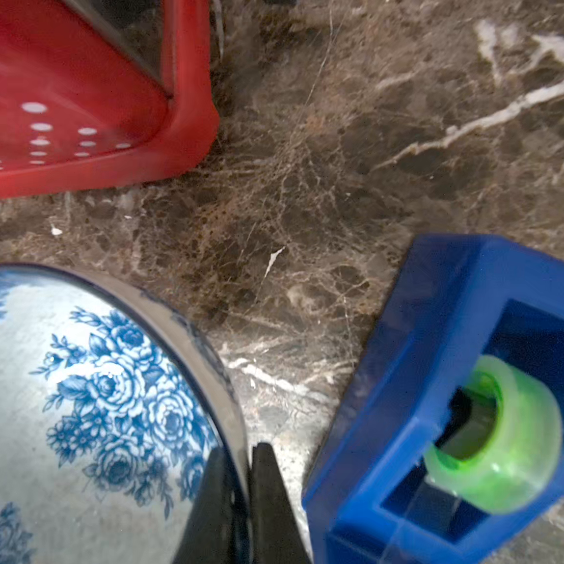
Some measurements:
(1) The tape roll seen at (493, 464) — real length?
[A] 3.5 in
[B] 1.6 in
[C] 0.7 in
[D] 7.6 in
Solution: B
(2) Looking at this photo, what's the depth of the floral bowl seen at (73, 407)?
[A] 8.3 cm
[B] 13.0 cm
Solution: B
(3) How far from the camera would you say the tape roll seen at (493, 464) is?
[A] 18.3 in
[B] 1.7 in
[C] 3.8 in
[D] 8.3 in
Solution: C
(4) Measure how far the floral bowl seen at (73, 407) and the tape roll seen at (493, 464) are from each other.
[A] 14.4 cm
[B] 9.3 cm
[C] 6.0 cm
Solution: A
